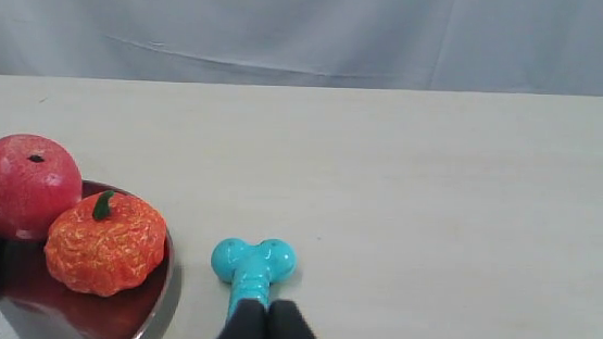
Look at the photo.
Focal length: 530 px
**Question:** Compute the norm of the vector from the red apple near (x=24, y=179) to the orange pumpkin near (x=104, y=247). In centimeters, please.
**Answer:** Around 8.6 centimetres

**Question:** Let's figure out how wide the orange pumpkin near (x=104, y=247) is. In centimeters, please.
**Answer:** Around 8.1 centimetres

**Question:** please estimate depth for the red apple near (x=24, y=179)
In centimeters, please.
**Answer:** Around 38.6 centimetres

